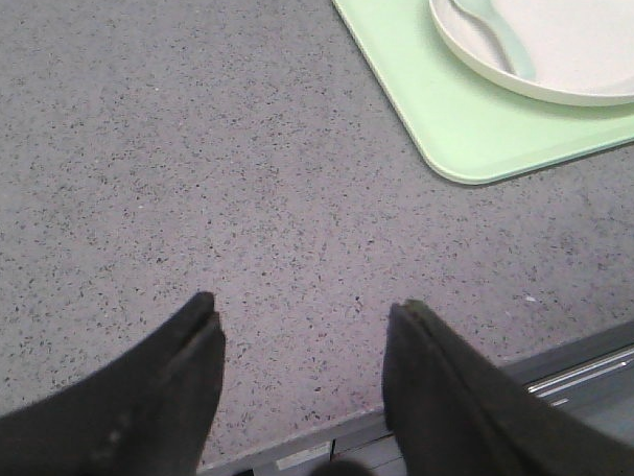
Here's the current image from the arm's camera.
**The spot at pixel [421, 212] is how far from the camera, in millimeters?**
About 347 mm from the camera.

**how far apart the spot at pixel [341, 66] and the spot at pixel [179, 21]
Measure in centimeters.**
I get 15.7 cm.

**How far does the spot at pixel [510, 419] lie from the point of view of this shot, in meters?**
0.074 m.

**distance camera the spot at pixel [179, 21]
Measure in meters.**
About 0.455 m.

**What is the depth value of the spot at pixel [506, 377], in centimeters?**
The camera is 8.6 cm from the spot at pixel [506, 377].

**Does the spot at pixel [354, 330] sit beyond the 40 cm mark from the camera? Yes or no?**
no

